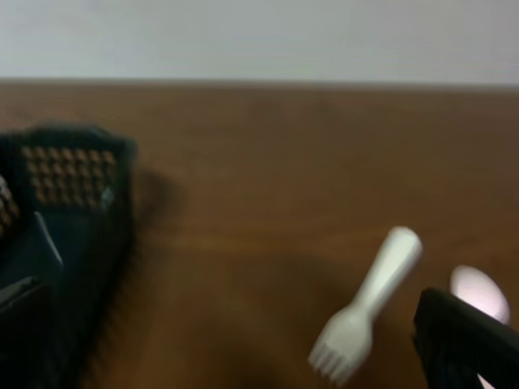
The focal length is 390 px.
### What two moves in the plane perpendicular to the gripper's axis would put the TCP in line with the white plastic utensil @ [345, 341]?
7.5cm right, then 13.9cm down

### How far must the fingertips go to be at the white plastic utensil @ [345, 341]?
Around 19.6cm

